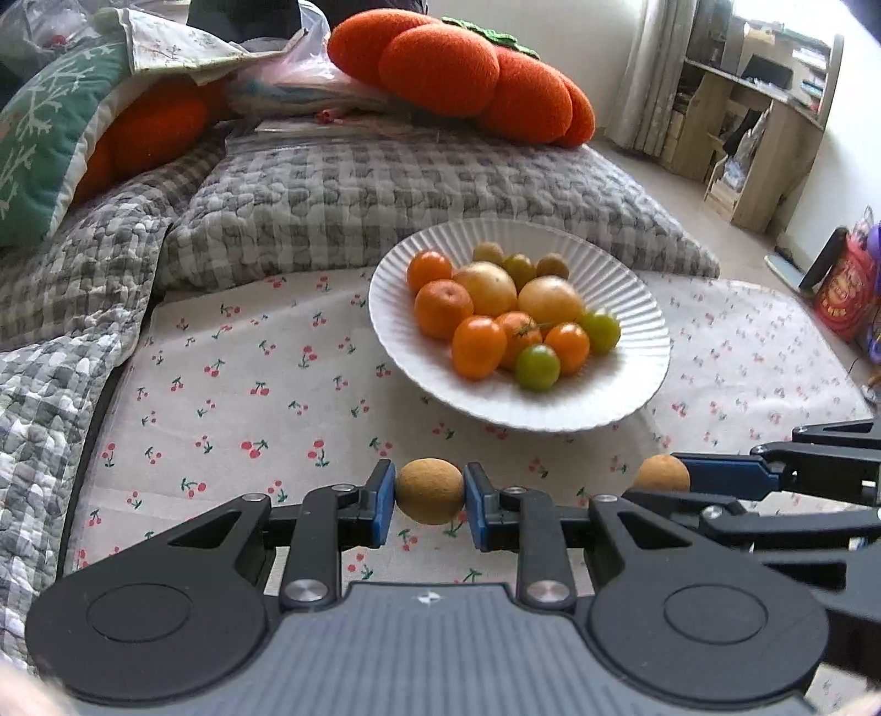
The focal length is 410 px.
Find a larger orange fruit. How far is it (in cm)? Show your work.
Position in the image: (441, 307)
Opposite edges: (421, 330), (460, 285)
Apparent span = √((460 − 421)² + (330 − 285)²) = 60 px
Actual span ≈ 3.7 cm
Distance from the camera = focal length × actual span ÷ apparent span = 410 × 3.7 ÷ 60 = 25.3 cm
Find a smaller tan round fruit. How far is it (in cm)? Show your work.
Position in the image: (429, 486)
Opposite edges: (429, 458), (429, 524)
Apparent span = 524 − 458 = 66 px
Actual span ≈ 2.4 cm
Distance from the camera = focal length × actual span ÷ apparent span = 410 × 2.4 ÷ 66 = 14.9 cm
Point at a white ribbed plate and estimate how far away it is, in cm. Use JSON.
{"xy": [616, 384], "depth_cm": 23.9}
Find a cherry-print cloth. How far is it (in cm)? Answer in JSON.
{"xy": [267, 386], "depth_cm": 26.2}
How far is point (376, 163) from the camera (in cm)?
34.8
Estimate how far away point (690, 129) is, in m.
1.591
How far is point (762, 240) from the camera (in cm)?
140.1
